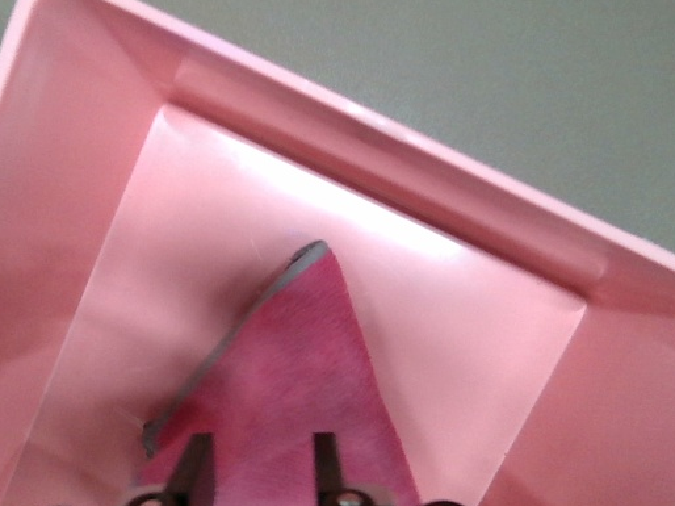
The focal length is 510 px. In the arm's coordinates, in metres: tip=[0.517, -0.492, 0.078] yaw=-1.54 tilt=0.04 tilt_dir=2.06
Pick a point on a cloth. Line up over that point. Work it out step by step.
Cloth: at (289, 376)
Going straight down, the gripper lands at: (276, 385)
Error right in the image: about 0.006 m
Error up in the image: about 0.005 m
Image right, in the arm's axes = (cos(yaw), sin(yaw)) = (cos(-1.54), sin(-1.54)) = (0.031, -1.000)
Image up, in the arm's axes = (-sin(yaw), cos(yaw)) = (1.000, 0.031)
Move = error right * image right + error up * image up = 0.006 * (0.031, -1.000) + 0.005 * (1.000, 0.031) = (0.005, -0.006) m
Target = tip + move = (0.517, -0.492) + (0.005, -0.006) = (0.522, -0.498) m
Distance to move = sqrt(0.005^2 + (-0.006)^2) = 0.008 m
Lined up before moving (within 0.02 m)? 0.008 < 0.02, so yes
